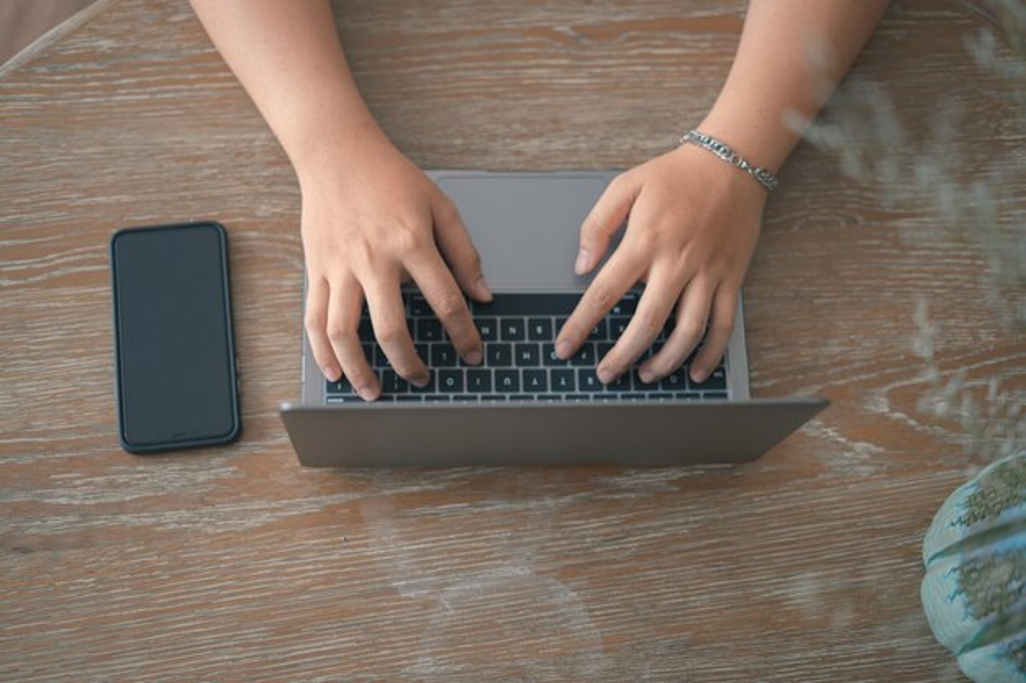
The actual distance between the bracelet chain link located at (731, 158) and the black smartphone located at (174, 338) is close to 39.6 centimeters.
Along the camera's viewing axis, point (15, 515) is 90.6 centimeters out.
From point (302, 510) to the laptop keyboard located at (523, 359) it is 17.3 centimeters.
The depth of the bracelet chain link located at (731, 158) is 97.7 centimeters.
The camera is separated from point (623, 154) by 100.0 centimeters.
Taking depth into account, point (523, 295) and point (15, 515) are 35.6 centimeters apart.
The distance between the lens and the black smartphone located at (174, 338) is 93.9 centimeters.
